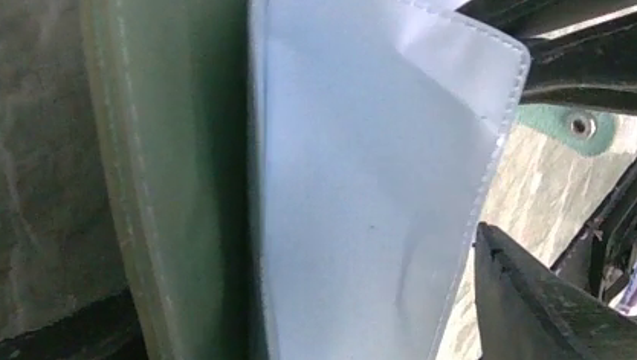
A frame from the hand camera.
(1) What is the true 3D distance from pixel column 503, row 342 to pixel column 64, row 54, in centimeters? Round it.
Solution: 9 cm
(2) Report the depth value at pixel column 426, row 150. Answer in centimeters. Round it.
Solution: 10 cm
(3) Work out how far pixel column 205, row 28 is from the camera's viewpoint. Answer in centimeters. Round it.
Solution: 9 cm
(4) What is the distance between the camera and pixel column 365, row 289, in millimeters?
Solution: 109 mm
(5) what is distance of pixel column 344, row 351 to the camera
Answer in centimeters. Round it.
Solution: 11 cm
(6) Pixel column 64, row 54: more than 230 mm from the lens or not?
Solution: No
